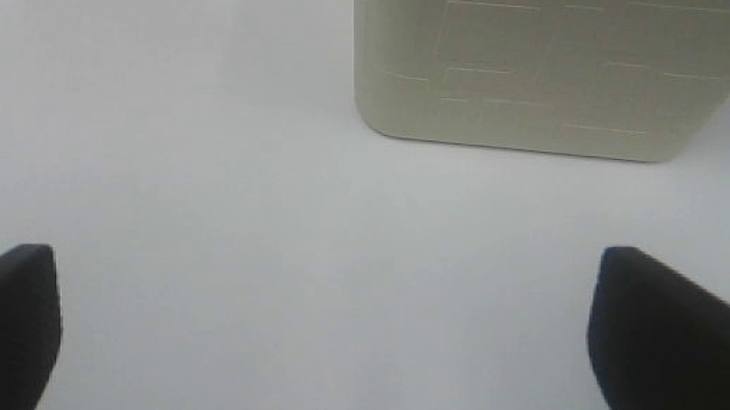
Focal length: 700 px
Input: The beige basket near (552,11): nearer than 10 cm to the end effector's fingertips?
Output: no
